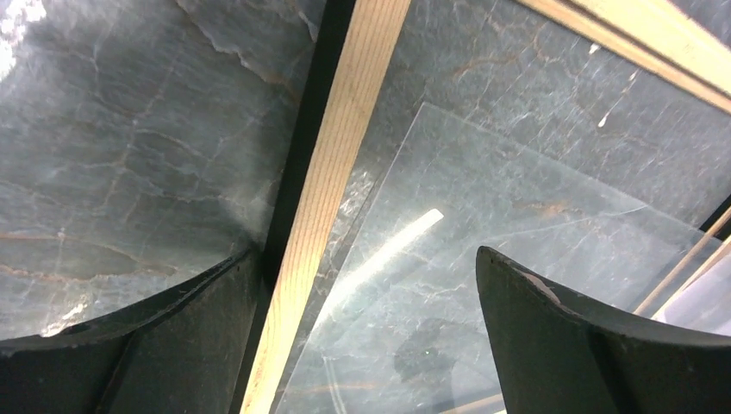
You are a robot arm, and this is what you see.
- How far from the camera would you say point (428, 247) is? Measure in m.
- Approximately 0.195 m.
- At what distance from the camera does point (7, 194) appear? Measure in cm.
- 10.2 cm, roughly.
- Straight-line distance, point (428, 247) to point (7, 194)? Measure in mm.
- Approximately 162 mm.
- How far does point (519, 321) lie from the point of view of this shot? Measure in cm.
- About 10.4 cm.
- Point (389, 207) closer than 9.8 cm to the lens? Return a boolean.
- False
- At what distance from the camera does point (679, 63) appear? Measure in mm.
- Estimated at 192 mm.
